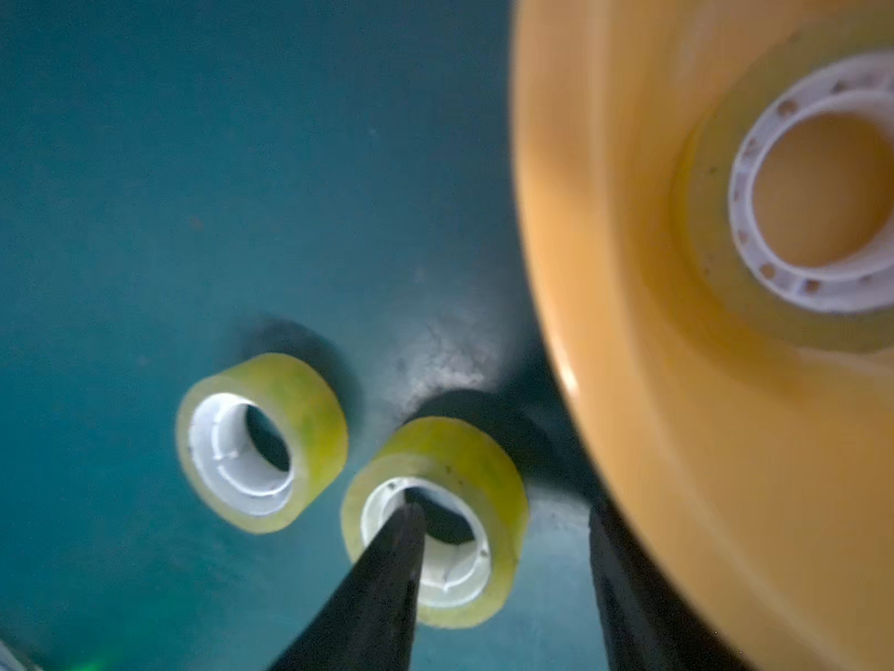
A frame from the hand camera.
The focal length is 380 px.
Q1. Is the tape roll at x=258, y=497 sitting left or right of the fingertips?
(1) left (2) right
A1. (1) left

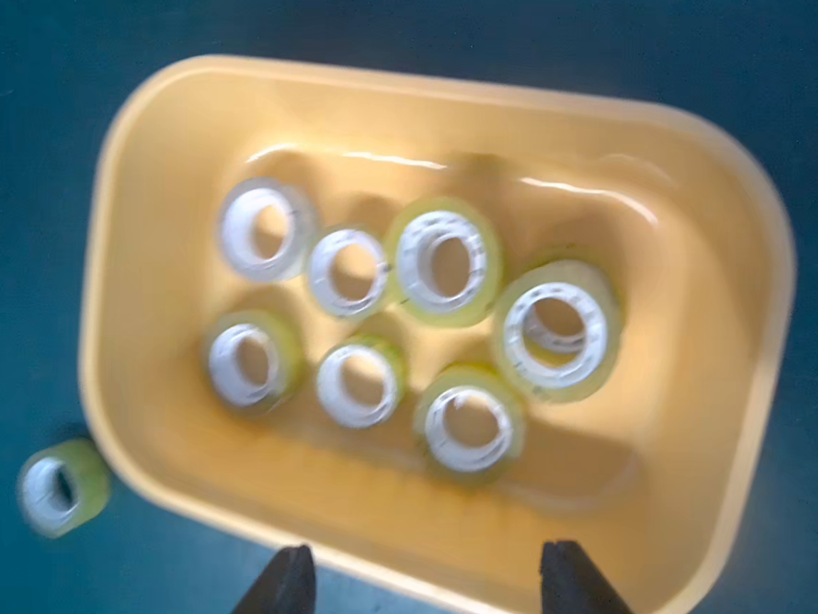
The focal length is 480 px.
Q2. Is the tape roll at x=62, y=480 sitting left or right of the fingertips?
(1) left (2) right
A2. (1) left

